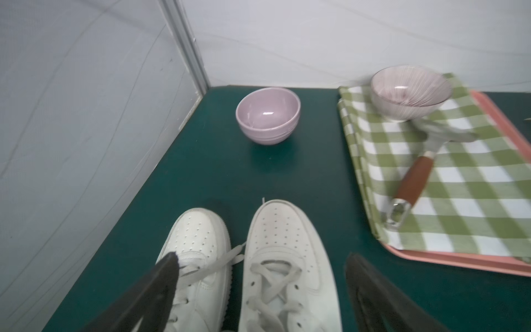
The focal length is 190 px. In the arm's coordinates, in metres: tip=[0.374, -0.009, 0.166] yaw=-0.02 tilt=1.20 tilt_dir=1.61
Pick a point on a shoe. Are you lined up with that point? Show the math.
Shoe: at (290, 301)
Spot straight below the gripper: (279, 295)
Error right in the picture ≈ 0.009 m
Error up in the picture ≈ -0.005 m
Picture right, in the arm's axes = (cos(yaw), sin(yaw)) = (cos(-0.02), sin(-0.02)) = (1.000, -0.020)
Picture up, in the arm's axes = (-sin(yaw), cos(yaw)) = (0.020, 1.000)
Move = error right × picture right + error up × picture up = 0.009 × (1.000, -0.020) + (-0.005) × (0.020, 1.000) = (0.009, -0.005) m
Target = tip + move = (0.374, -0.009) + (0.009, -0.005) = (0.383, -0.014) m
Distance to move = √(0.009² + (-0.005)²) = 0.010 m
Lined up (within 0.02 m)? 0.010 < 0.02, so yes
